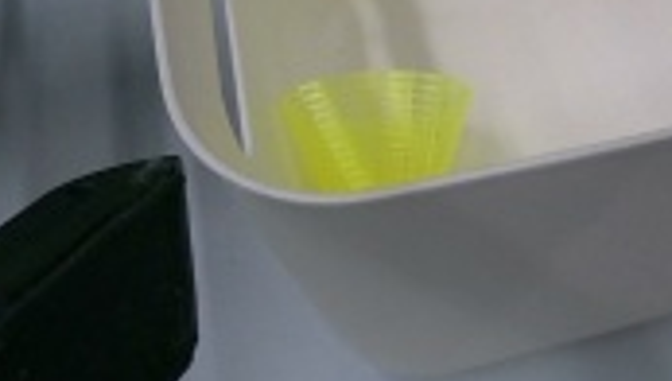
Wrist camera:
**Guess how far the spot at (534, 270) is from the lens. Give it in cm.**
~19.5 centimetres

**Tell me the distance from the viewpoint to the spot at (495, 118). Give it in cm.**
~32.2 centimetres

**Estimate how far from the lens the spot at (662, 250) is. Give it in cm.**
~20.2 centimetres

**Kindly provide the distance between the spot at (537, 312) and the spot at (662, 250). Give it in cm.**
~4.1 centimetres

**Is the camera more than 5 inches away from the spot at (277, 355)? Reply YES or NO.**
YES

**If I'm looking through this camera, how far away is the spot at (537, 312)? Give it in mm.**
~228 millimetres

